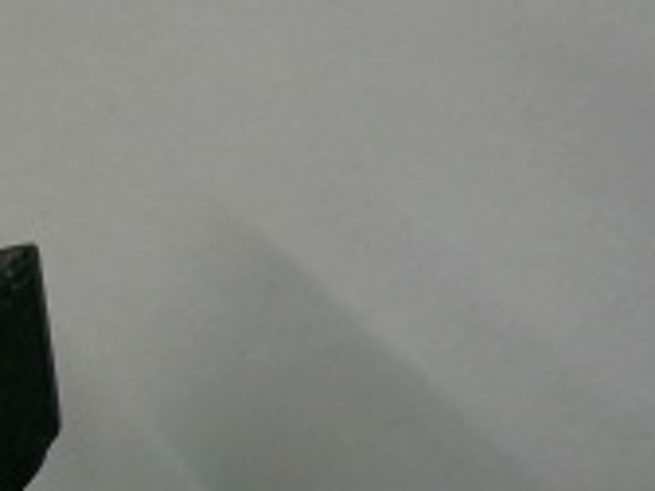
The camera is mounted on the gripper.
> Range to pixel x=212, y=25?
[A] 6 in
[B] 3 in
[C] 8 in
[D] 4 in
[A]
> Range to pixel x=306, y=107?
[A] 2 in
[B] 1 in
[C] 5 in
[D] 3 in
[C]
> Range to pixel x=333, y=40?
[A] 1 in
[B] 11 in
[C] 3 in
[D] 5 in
[D]
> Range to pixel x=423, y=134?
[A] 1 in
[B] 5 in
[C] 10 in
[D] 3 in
[B]
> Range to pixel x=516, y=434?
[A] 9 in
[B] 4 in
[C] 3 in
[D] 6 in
[B]
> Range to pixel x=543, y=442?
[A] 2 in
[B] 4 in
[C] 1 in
[B]
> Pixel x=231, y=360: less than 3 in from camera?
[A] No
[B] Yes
[A]
